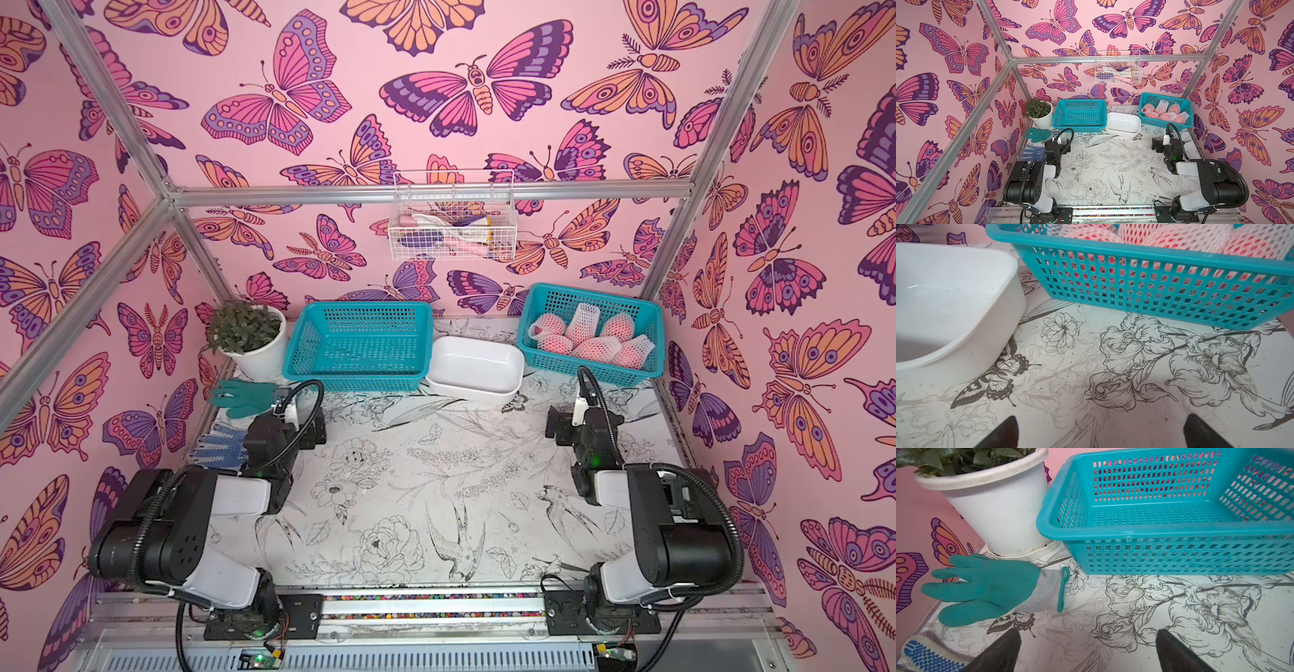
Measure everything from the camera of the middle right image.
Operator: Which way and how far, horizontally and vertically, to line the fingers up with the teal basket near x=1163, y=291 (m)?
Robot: 0.067 metres to the right, then 0.040 metres up
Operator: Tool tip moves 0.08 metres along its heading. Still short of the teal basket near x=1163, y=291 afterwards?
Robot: yes
